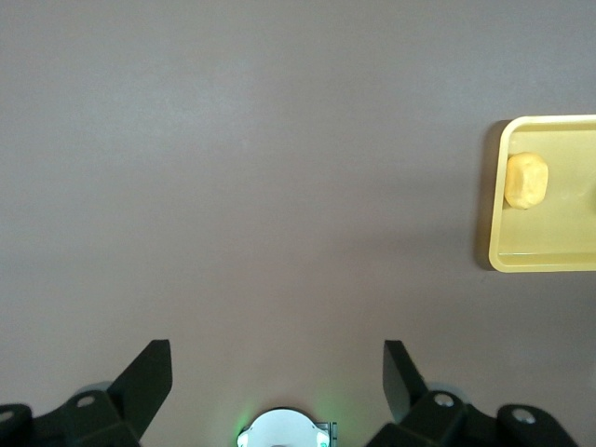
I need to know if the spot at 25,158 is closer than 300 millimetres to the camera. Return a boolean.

False

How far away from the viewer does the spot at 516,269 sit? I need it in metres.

0.627 metres.

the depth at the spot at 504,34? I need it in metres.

0.561 metres.

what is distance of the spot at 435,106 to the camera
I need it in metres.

0.588 metres.

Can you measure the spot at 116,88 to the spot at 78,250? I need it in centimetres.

30.2 centimetres.

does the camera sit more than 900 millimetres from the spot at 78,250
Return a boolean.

False

